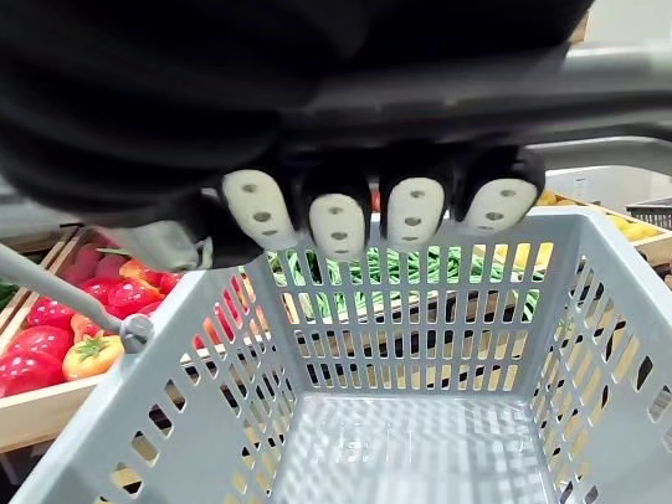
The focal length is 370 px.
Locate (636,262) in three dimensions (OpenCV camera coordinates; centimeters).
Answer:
(15.7, 0.6, 19.1)

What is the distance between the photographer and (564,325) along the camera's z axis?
0.868 feet

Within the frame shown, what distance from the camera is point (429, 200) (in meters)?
0.076

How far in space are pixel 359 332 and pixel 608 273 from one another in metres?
0.196

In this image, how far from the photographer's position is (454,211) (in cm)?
8.8

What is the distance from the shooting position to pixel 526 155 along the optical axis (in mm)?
71

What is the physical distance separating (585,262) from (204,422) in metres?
0.258

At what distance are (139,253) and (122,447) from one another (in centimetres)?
11.5

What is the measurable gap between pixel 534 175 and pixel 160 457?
20.1cm

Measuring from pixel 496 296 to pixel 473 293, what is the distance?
26 millimetres

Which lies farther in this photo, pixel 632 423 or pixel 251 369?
pixel 251 369

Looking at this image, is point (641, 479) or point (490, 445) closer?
point (641, 479)

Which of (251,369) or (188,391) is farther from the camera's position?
(251,369)

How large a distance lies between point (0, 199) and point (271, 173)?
0.058 m

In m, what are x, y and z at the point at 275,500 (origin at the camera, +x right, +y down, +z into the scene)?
(-0.049, 0.200, 0.298)

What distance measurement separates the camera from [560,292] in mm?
274

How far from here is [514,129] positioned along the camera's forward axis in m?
0.067

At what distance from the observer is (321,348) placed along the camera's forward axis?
36.5 cm

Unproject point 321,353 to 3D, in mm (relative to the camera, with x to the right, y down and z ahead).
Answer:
(-16, 110, 403)

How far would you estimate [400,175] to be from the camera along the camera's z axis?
72 millimetres

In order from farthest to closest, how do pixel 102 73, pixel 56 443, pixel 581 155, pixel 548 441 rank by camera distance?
pixel 548 441
pixel 56 443
pixel 581 155
pixel 102 73

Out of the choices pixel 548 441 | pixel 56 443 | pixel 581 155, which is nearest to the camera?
pixel 581 155

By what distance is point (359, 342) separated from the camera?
343 millimetres
